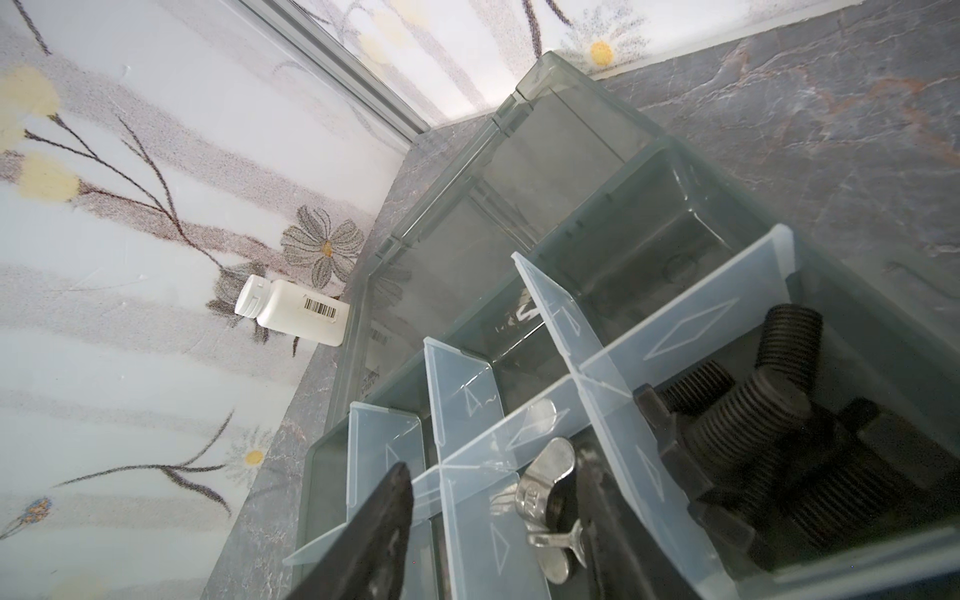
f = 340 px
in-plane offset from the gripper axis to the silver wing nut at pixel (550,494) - Right by 2.7cm, down by 5.7cm
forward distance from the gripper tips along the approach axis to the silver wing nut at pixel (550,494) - 3.4cm
